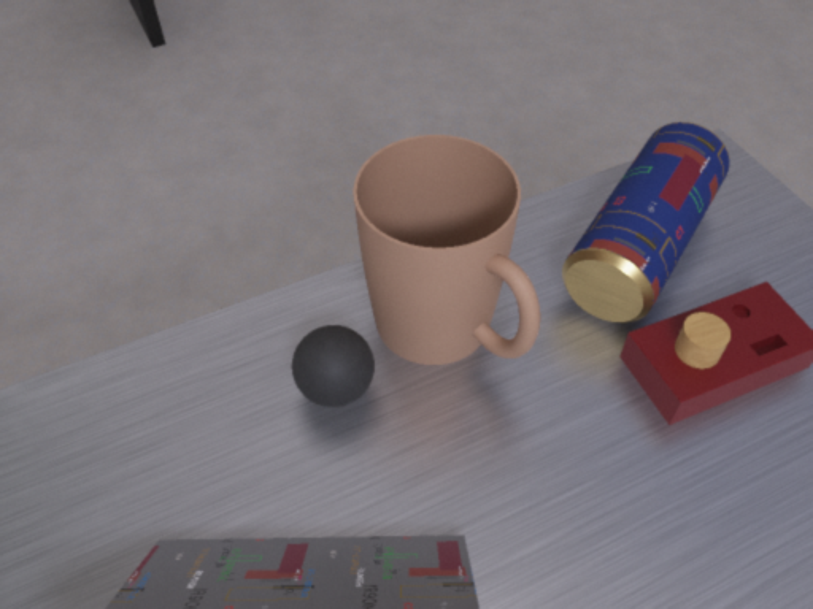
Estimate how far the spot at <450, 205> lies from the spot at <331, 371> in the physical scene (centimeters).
11.6 cm
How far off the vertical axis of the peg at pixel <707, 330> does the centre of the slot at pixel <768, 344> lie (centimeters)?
3.8 cm
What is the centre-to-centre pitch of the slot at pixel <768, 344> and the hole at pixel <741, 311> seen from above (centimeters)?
2.4 cm
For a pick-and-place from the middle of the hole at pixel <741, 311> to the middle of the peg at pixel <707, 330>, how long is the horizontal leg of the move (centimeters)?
3.9 cm
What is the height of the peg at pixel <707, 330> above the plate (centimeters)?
1.7 cm
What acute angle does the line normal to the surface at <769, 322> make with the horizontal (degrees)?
90 degrees
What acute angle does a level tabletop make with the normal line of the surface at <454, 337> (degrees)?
5 degrees
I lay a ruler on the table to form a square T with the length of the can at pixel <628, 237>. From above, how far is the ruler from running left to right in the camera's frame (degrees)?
33 degrees
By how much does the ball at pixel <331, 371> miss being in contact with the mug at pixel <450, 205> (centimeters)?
1.4 cm
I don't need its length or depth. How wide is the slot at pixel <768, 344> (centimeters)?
0.8 cm
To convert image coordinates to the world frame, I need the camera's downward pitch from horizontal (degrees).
52 degrees
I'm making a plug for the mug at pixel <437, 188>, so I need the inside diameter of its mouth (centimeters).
7.6 cm
